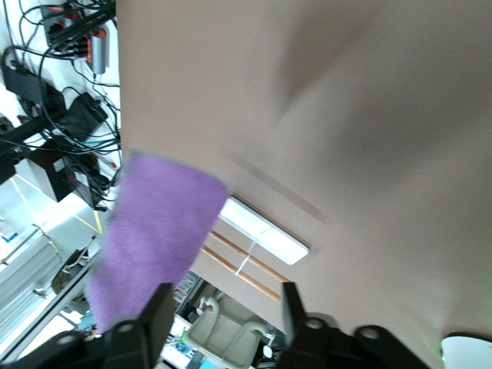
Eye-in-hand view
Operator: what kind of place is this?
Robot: it looks like a cluttered indoor workspace.
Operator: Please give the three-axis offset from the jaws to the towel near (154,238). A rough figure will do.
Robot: Left: 0.06 m, then up: 0.01 m, then forward: 0.06 m.
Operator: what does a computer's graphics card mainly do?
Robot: renders images for the display
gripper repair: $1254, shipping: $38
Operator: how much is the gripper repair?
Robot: the gripper repair costs $1254.
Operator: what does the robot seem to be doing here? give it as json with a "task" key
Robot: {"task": "holding up a purple cloth"}
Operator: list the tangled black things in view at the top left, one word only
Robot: cables
